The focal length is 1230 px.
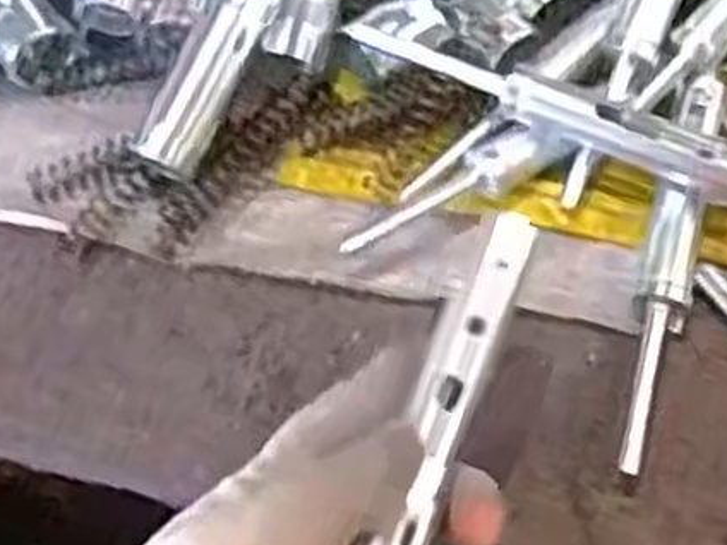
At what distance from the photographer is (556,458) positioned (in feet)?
1.284

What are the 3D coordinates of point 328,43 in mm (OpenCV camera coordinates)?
(-13, -84, 449)

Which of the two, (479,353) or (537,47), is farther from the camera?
(537,47)

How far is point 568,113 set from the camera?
40.8cm

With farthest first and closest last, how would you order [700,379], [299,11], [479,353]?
[299,11]
[700,379]
[479,353]

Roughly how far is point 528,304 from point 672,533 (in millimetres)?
88

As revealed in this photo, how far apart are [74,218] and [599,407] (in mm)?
190

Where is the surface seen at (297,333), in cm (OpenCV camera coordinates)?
(-2.2, 2.0, 41.5)

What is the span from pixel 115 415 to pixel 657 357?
17.6 centimetres

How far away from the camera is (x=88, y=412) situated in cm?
40.5

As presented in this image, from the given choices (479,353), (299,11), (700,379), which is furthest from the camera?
(299,11)

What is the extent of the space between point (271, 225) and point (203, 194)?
0.026 m

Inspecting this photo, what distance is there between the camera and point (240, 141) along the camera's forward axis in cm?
43.2

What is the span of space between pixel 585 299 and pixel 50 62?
0.698ft

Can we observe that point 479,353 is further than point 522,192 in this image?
No

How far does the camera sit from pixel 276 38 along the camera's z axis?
44.2cm

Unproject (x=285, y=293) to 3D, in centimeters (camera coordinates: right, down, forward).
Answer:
(-2.6, 0.7, 42.0)

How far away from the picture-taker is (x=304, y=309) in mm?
418

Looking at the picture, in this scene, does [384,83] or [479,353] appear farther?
[384,83]

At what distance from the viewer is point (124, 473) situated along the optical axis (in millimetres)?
399

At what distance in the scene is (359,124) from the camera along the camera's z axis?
1.413ft

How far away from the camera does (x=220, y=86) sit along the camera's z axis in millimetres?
418

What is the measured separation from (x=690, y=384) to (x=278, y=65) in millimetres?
182
